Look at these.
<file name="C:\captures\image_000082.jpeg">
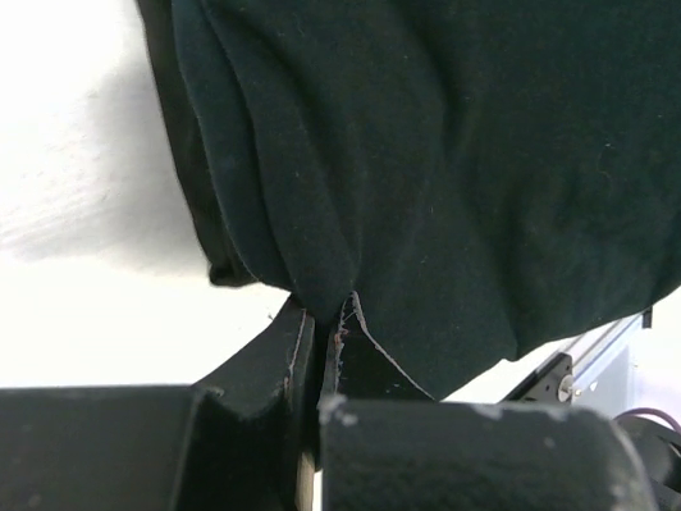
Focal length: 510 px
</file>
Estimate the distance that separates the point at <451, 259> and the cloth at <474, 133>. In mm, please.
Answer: 53
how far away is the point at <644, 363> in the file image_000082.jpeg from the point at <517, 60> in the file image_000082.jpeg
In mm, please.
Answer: 643
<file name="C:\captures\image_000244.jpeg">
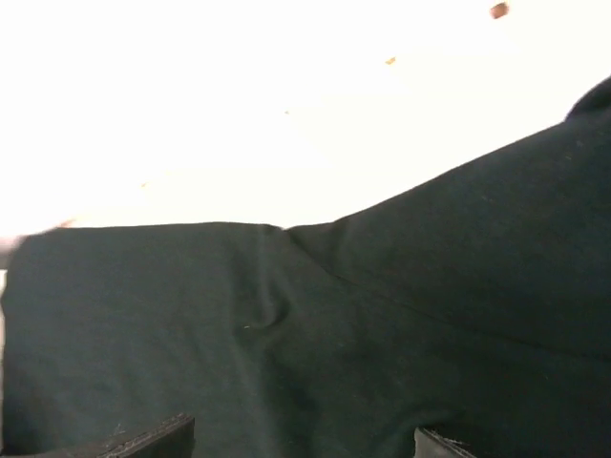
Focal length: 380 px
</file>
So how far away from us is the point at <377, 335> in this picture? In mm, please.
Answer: 155
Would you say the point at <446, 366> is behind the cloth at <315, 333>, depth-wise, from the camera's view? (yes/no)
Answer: no
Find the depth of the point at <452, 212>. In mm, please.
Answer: 136
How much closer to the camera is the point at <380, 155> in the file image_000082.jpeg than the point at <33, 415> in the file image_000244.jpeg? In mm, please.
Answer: 155
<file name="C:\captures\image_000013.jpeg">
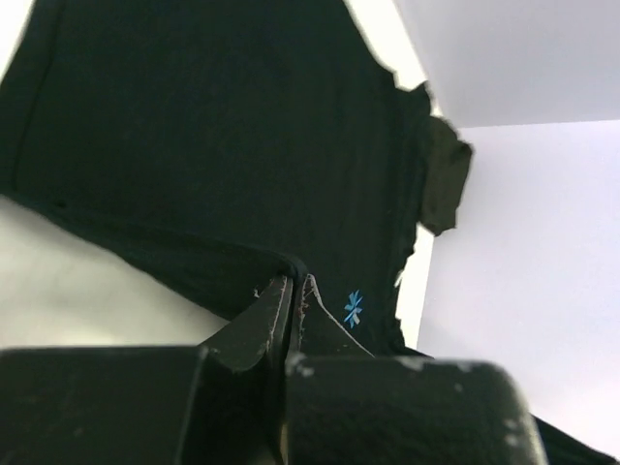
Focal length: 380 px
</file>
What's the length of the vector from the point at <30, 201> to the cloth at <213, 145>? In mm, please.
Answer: 140
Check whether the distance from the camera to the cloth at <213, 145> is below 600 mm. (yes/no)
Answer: yes
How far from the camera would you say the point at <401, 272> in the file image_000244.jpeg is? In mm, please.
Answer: 149
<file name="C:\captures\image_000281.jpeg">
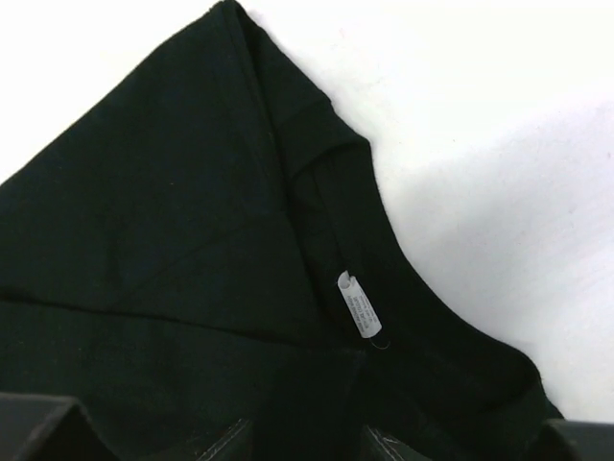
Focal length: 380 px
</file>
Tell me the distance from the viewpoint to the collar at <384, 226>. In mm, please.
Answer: 157
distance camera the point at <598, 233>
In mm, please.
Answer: 156
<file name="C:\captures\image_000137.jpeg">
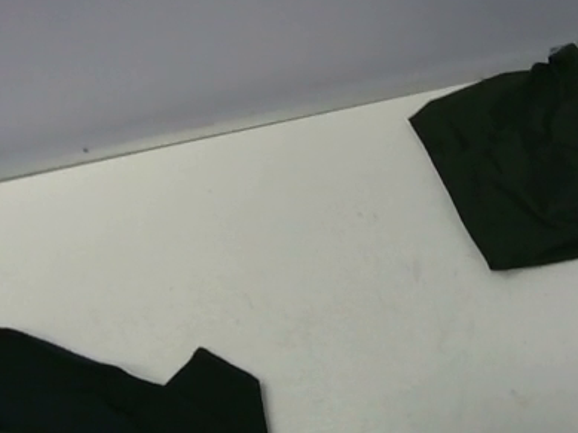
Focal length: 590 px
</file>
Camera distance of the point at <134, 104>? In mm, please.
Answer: 631
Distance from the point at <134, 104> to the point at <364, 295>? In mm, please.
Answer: 322
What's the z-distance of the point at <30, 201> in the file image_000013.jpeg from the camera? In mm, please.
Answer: 196
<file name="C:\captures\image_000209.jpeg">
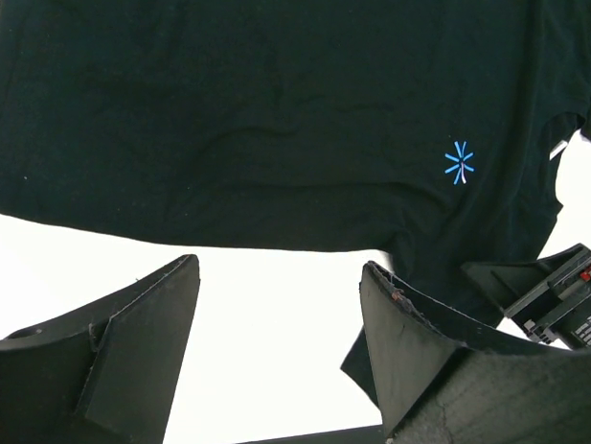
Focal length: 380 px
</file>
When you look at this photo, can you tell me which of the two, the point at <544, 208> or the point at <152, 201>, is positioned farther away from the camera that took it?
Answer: point at <544, 208>
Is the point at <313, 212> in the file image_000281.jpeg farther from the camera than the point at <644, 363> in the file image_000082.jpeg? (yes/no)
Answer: no
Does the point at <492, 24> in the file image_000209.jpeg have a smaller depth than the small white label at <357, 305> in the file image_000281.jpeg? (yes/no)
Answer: no
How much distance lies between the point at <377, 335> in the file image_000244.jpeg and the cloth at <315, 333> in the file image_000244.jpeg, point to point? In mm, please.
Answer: 28
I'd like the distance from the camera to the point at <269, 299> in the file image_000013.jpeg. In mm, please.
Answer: 109
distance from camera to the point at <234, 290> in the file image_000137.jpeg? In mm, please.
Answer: 550
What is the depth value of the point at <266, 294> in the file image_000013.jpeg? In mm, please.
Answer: 114
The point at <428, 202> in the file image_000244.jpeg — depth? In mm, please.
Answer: 142
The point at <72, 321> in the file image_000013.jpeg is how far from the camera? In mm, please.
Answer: 226
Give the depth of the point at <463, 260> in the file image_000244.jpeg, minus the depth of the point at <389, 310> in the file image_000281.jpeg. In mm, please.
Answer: -26
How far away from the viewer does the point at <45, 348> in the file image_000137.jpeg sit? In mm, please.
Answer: 545
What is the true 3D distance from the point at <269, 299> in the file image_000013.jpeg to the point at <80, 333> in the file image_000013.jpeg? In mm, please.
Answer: 181
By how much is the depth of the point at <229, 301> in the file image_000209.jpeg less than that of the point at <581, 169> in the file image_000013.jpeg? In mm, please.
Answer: 492
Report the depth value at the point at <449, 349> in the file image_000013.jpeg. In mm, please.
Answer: 892
